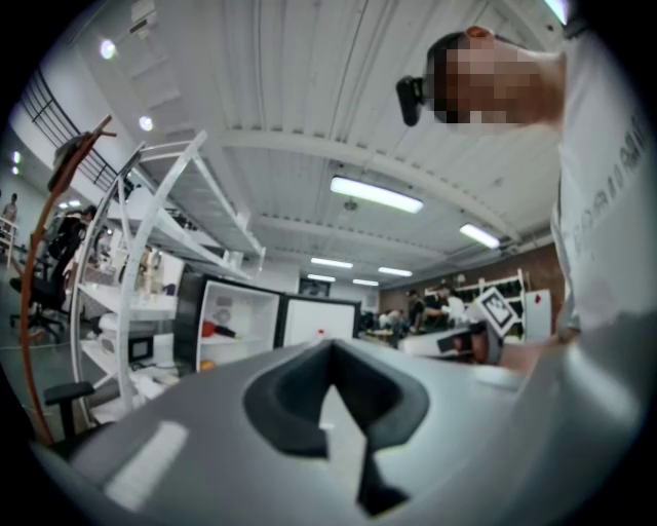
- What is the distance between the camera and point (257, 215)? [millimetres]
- 2934 millimetres
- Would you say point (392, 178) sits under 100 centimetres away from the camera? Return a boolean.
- false
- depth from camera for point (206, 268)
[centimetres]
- 141.5 centimetres
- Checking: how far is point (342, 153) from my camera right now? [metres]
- 1.387 metres
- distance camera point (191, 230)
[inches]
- 163.1 inches
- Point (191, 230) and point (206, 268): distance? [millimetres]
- 4459 millimetres
